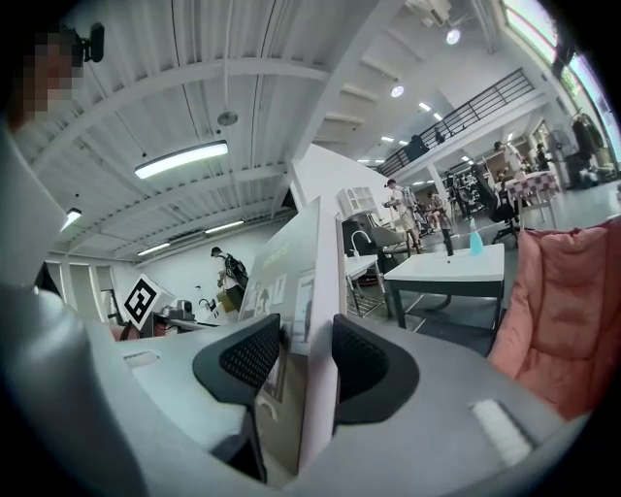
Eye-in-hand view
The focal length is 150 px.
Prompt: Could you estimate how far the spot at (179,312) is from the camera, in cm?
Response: About 18.4 cm from the camera.

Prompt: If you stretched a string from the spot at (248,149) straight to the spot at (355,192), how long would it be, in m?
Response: About 2.532 m apart.

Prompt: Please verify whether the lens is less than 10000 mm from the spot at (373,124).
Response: Yep

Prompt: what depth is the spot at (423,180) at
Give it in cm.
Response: 487.5 cm or so.

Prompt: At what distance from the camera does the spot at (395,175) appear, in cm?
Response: Somewhere near 563.7 cm.

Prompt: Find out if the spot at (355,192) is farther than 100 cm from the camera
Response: Yep

